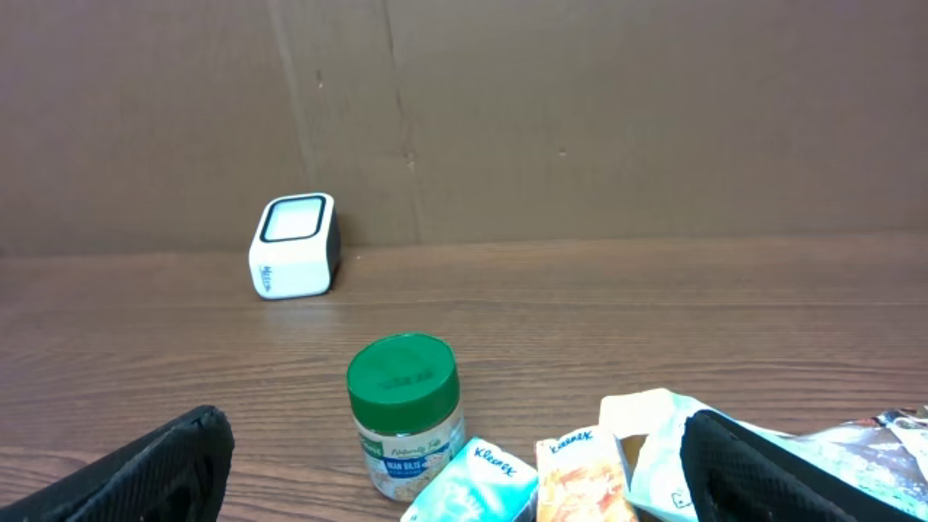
how wide would u say the green lid is
Measure in cm. A rough figure will do. 6 cm.
